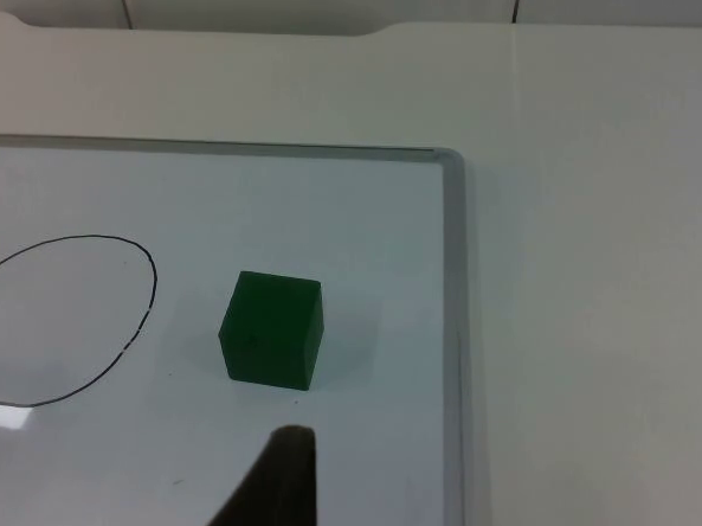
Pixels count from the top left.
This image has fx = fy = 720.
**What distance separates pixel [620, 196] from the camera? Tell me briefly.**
Looking through the camera, pixel [620, 196] is about 54 cm away.

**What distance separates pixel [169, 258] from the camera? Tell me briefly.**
Looking through the camera, pixel [169, 258] is about 51 cm away.

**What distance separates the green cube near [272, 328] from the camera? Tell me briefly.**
Looking through the camera, the green cube near [272, 328] is about 40 cm away.

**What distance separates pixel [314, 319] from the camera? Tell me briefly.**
Looking through the camera, pixel [314, 319] is about 41 cm away.

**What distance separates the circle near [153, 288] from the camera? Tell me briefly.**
Looking through the camera, the circle near [153, 288] is about 49 cm away.

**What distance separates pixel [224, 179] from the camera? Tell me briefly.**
Looking through the camera, pixel [224, 179] is about 56 cm away.

